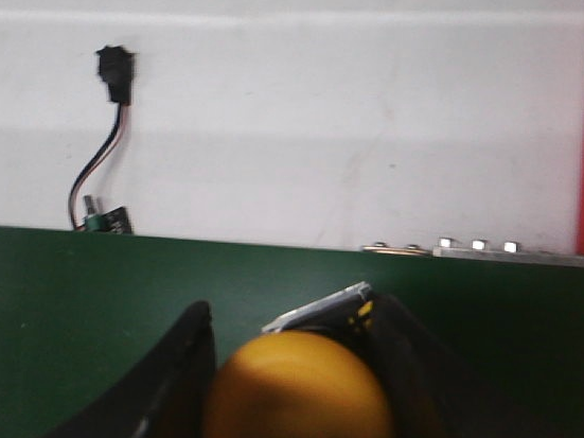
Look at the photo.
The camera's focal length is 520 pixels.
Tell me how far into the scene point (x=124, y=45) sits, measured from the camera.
14.6 in
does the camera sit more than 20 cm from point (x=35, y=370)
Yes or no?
yes
